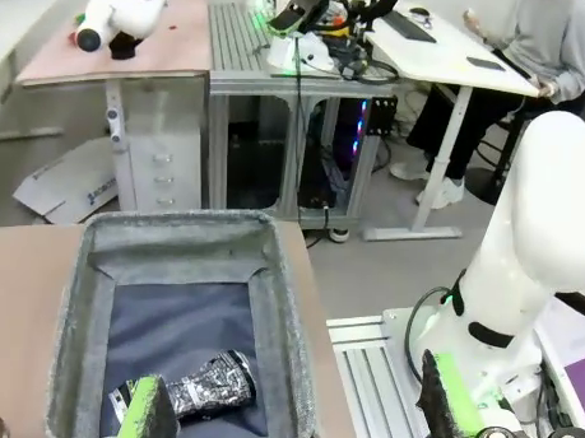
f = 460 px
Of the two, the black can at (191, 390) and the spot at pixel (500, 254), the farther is the spot at pixel (500, 254).
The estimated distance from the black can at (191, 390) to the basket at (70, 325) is 13.1 centimetres.
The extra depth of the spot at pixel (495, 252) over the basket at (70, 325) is 8.0 centimetres.
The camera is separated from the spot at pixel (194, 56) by 136.1 centimetres.
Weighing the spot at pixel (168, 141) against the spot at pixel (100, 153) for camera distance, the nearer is the spot at pixel (168, 141).
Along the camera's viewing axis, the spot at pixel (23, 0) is 187.1 centimetres out.
